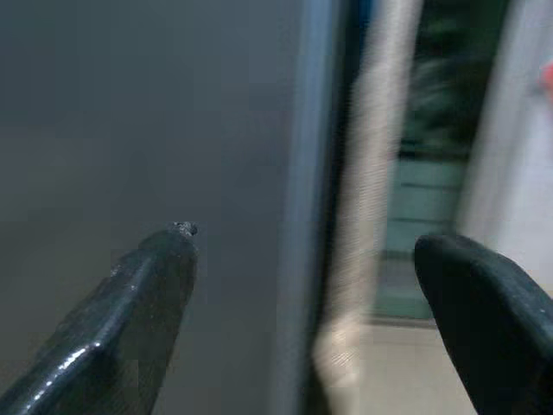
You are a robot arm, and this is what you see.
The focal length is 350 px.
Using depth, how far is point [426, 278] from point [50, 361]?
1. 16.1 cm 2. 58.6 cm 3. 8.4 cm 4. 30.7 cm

3

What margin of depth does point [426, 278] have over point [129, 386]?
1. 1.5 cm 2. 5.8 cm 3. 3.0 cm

3

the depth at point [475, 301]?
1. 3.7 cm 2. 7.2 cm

2

